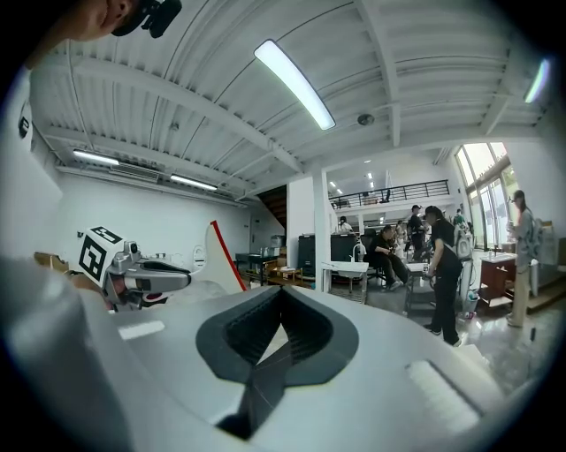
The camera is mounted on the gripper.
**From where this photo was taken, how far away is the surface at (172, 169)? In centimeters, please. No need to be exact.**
about 267 cm

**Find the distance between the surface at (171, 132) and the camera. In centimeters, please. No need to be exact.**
about 160 cm

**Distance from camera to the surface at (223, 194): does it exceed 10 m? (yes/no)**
no

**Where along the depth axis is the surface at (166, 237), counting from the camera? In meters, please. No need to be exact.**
about 3.23 m

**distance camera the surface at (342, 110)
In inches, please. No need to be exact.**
about 55 in

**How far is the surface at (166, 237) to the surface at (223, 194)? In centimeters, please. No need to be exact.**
about 235 cm

